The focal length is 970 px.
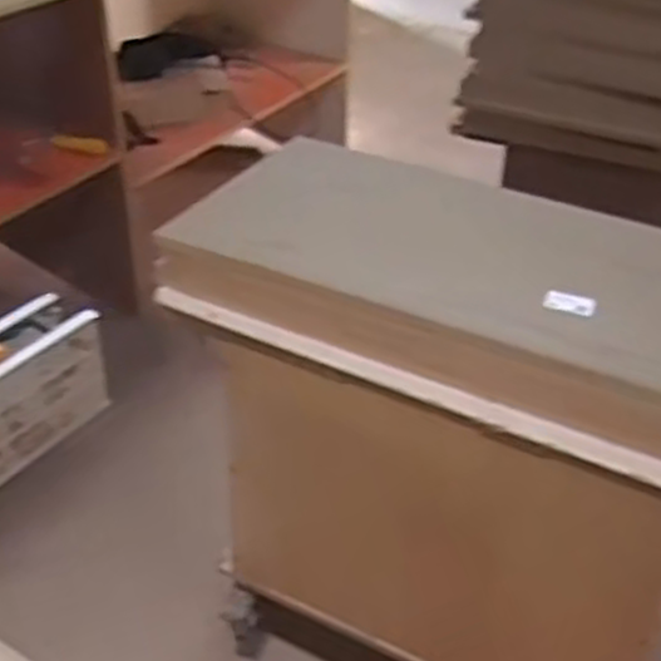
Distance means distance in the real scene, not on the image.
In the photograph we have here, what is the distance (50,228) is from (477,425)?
1.07m

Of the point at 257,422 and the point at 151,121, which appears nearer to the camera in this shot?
the point at 257,422

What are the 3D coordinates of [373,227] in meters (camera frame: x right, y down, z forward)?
(0.058, -0.139, 1.302)

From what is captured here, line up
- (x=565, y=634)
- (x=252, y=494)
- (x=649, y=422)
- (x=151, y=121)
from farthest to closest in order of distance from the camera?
1. (x=151, y=121)
2. (x=252, y=494)
3. (x=565, y=634)
4. (x=649, y=422)

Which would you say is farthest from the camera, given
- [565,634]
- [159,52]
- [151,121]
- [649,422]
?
[159,52]

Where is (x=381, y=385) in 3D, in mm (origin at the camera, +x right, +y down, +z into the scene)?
(64, 69, 1196)

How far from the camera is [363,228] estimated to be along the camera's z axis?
4.278 ft

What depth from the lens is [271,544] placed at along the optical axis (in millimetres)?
1386

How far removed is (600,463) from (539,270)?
26.1cm

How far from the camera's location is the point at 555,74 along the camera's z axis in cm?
161.7

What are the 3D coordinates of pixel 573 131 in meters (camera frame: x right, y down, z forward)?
(0.423, -0.346, 1.653)

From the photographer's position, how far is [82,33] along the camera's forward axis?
195.8 centimetres

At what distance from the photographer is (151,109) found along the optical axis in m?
2.12

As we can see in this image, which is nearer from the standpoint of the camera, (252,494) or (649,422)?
(649,422)

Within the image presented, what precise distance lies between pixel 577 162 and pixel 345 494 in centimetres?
78.2

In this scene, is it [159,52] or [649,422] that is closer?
[649,422]

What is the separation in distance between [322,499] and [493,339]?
309 millimetres

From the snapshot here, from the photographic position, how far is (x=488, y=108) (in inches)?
66.05

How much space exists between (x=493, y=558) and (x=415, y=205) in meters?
0.47

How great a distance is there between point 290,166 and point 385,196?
0.14 metres

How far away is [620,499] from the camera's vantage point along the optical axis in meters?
1.08

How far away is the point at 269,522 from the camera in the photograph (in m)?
1.36

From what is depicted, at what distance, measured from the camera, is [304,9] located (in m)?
2.51
